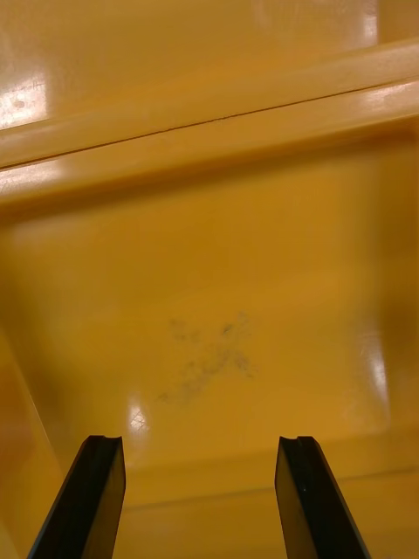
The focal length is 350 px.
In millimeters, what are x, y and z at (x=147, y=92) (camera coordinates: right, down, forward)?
(-33, -112, 204)

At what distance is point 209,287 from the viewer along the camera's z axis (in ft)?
0.789

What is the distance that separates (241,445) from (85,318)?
0.161 metres

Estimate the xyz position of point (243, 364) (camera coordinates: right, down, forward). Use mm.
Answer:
(31, 64, 258)

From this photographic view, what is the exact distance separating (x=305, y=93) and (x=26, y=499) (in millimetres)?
312

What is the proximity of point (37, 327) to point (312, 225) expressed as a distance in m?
0.207

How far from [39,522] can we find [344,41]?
385mm

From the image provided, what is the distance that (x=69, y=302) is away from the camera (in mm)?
245

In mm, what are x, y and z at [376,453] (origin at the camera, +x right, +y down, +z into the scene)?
(145, 145, 282)

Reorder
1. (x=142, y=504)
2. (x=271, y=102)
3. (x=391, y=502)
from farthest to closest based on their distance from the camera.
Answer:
(x=142, y=504) → (x=391, y=502) → (x=271, y=102)

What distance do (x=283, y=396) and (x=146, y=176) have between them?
194mm

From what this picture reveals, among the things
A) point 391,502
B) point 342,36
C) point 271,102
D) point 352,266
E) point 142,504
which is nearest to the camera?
point 271,102

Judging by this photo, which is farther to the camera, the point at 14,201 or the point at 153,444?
the point at 153,444

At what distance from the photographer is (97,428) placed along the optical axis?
27.7 centimetres

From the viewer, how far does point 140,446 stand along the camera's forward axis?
28.1 centimetres

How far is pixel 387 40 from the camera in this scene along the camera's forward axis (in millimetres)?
196

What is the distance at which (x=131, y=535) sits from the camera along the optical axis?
0.280 metres

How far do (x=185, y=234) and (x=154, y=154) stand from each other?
8.1cm

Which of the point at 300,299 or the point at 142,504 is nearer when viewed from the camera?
the point at 300,299

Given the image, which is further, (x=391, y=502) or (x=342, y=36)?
(x=391, y=502)

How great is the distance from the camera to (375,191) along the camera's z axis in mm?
221

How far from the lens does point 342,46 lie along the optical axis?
19.7 cm

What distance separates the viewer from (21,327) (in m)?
0.251
